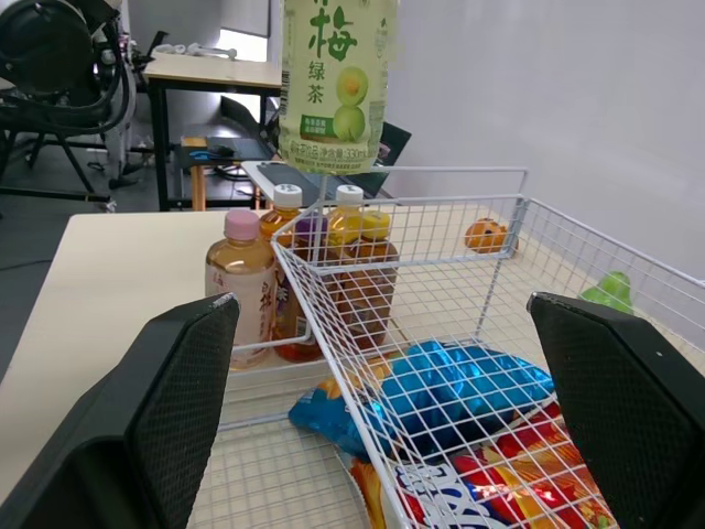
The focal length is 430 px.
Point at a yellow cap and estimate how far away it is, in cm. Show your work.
Pixel: (376, 220)
Edge pixels: (362, 225), (390, 225)
Apparent span = 390 − 362 = 28 px
True span ≈ 2.6 cm
Depth = focal length × true span ÷ apparent span = 430 × 2.6 ÷ 28 = 39.9 cm
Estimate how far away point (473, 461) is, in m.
0.270
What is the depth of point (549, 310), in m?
0.096
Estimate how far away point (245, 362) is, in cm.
43.1
